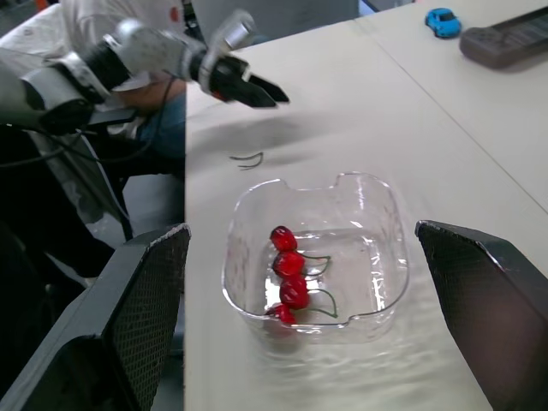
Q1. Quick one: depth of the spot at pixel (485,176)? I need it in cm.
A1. 38cm

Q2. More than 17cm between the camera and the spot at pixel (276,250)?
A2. yes

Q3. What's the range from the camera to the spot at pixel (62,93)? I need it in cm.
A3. 40cm

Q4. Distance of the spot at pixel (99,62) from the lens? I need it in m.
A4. 0.42m

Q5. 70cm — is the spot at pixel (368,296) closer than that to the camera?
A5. yes

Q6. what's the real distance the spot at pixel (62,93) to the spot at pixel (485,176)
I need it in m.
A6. 0.51m

